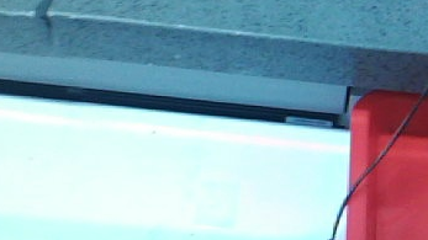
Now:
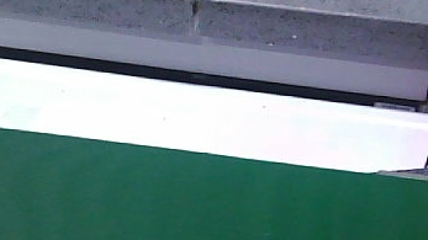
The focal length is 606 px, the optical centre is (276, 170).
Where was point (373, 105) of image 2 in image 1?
[284, 120]
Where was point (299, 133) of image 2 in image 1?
[193, 170]
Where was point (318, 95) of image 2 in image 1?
[218, 112]
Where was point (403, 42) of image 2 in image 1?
[309, 63]
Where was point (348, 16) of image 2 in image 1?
[238, 36]
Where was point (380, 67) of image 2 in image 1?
[286, 84]
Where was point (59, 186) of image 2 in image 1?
out of view
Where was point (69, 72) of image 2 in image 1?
out of view
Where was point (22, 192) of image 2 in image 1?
out of view
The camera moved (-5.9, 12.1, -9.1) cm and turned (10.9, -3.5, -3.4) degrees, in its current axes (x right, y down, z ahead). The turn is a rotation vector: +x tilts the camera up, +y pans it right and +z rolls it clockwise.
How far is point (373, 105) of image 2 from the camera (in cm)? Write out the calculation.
Same point in image 1: (284, 120)
Lens distortion: small
With the camera's turn undone = (284, 120) rotated by (-10.9, 3.5, 3.4) degrees = (321, 237)
Shift in y = 237 - 105 = 132 px
Pixels from centre = 237 - 170 = 67 px
Depth = (focal length * move down - pixels from centre * move ahead) / shift = (606 * 12.1 - 67 * (-9.1)) / 132 = (7332.6 - (-609.7)) / 132 = 7942.3 / 132 = 60.2 cm
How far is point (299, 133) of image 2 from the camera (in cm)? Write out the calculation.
Same point in image 1: (193, 170)
Lens distortion: small
With the camera's turn undone = (193, 170) rotated by (-10.9, 3.5, 3.4) degrees = (226, 282)
Shift in y = 282 - 133 = 149 px
Pixels from centre = 282 - 170 = 112 px
Depth = (focal length * move down - pixels from centre * move ahead) / shift = (606 * 12.1 - 112 * (-9.1)) / 149 = (7332.6 - (-1019.2)) / 149 = 8351.8 / 149 = 56.1 cm
